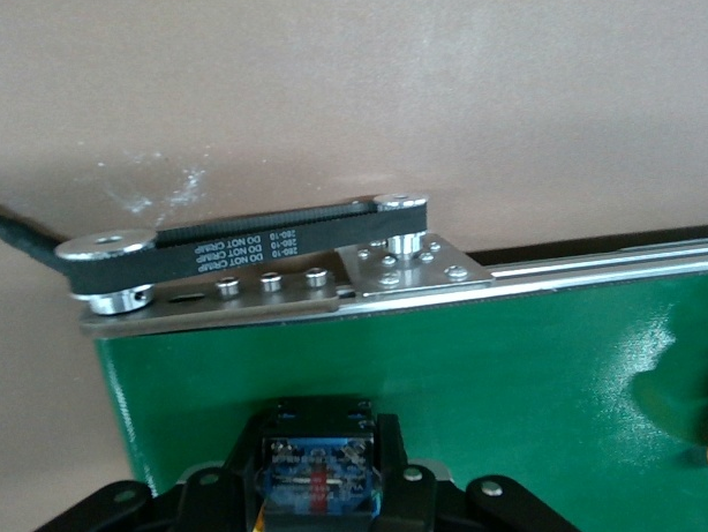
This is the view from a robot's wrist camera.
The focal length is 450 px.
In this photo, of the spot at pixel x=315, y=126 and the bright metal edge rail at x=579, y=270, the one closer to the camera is the bright metal edge rail at x=579, y=270.
